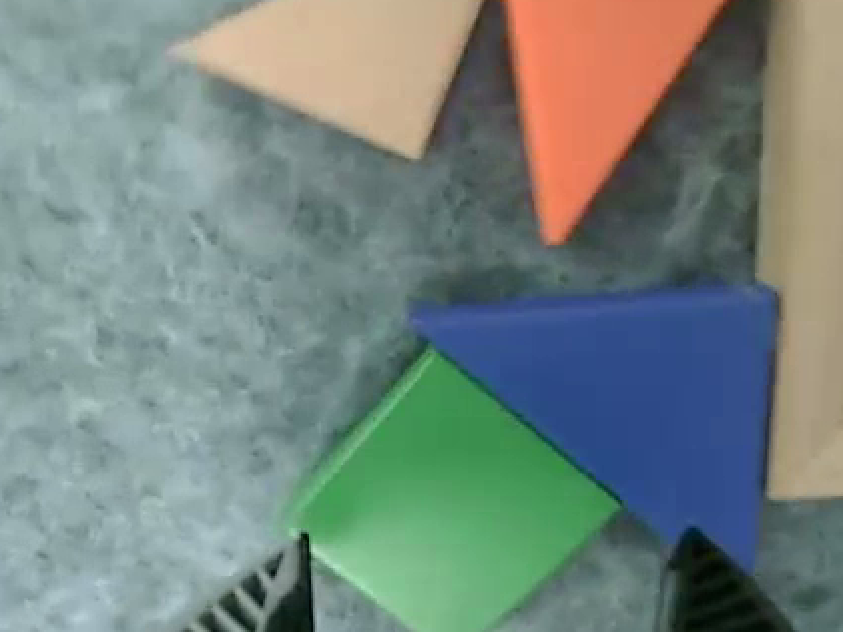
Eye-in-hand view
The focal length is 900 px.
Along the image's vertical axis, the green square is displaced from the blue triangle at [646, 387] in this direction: down.
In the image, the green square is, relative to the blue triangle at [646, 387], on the left.
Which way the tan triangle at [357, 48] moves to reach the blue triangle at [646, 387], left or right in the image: right.
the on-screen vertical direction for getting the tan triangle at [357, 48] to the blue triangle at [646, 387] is down
